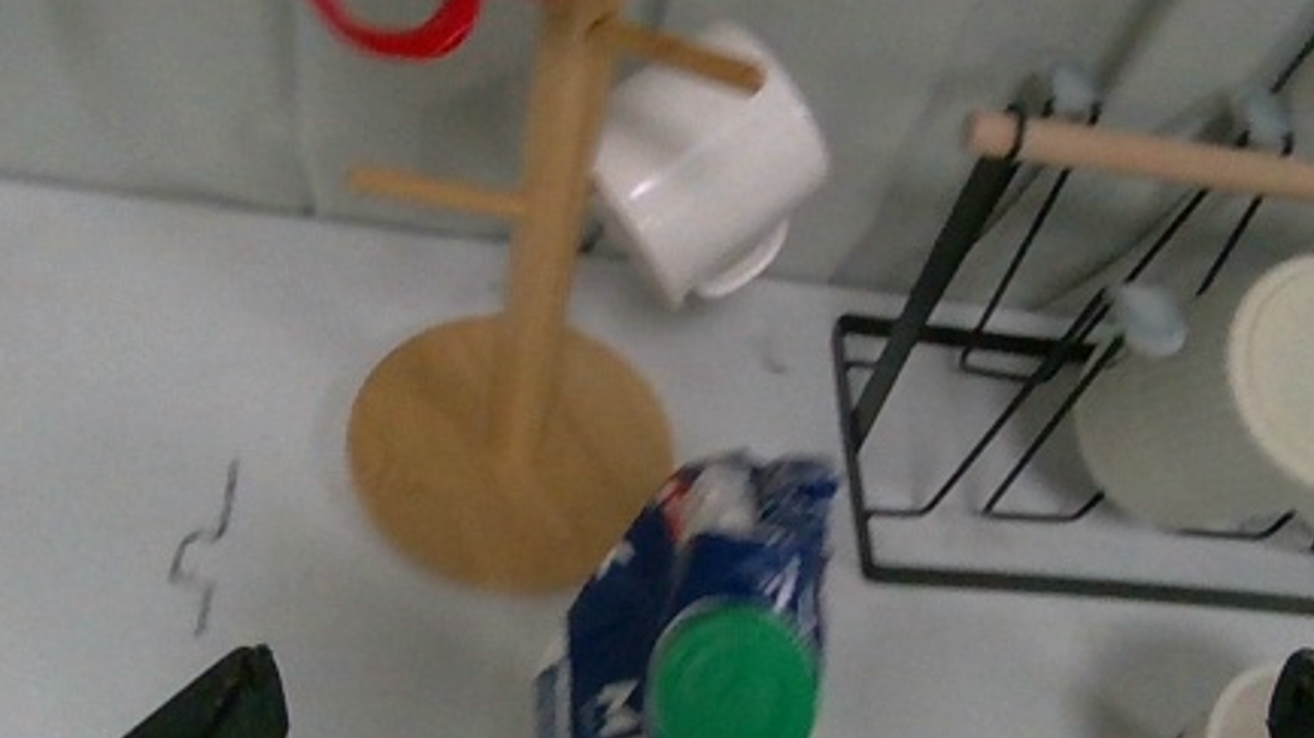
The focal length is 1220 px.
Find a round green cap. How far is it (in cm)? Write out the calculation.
Location: (735, 675)
Edges: (647, 712), (814, 712)
Span in pixels = 814 - 647 = 167 px
Physical span ≈ 3.0 cm
Depth = focal length · physical span / span in pixels = 1220 · 3.0 / 167 = 21.9 cm
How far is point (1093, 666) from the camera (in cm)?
46.7
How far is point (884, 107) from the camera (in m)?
0.450
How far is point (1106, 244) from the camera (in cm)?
49.9
